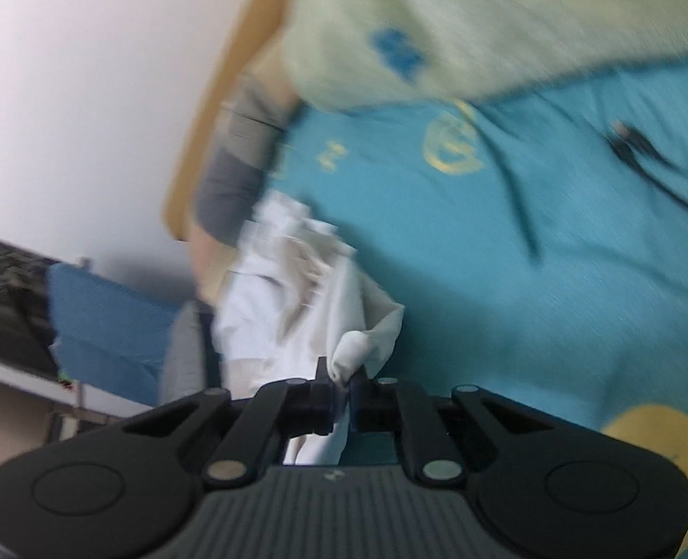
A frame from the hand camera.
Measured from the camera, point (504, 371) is 180mm away.
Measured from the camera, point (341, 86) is 343mm away.
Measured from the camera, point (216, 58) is 872mm away.
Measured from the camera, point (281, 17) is 754mm away.
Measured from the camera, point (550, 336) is 163mm away.
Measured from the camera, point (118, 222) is 1072mm away.
